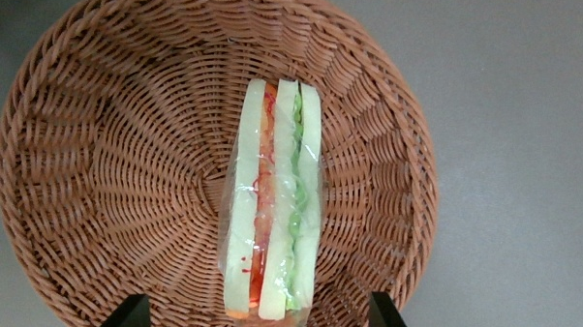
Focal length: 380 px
The lateral move that lines the hand up with the sandwich at pixel (272, 201) is 9 millimetres to the left.
For alignment with the round reddish-brown wicker basket at pixel (107, 133), the direction of travel is left.
In the eye-in-hand camera, the up/down gap between the gripper's aim and the sandwich at pixel (272, 201) is 33 millimetres up.
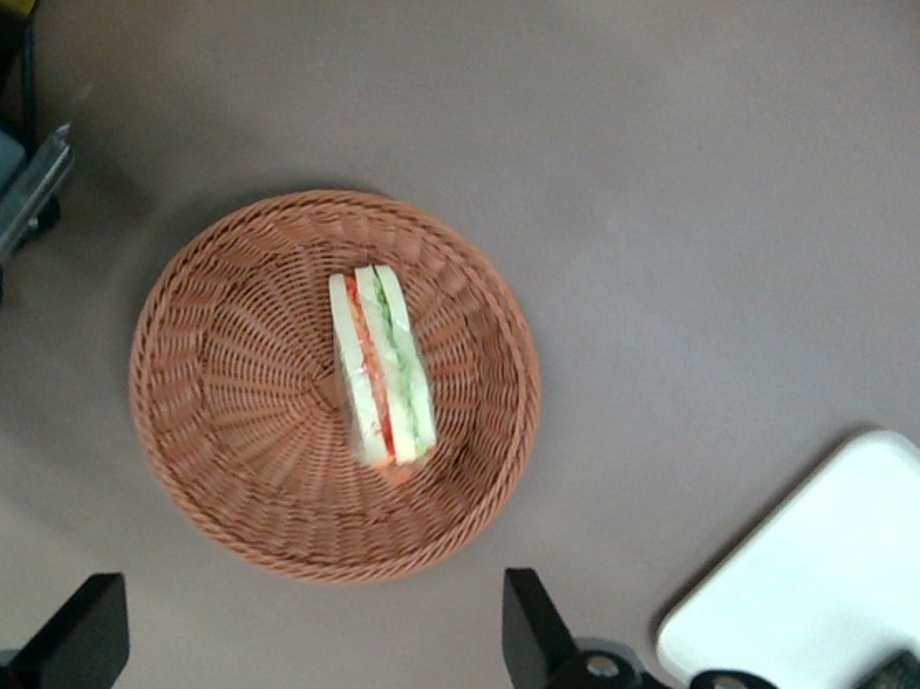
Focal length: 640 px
The lateral move that lines the hand up with the basket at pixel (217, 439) is 135 millimetres to the left.
In the eye-in-hand camera, the up/down gap between the gripper's aim and the sandwich is 10 millimetres up.
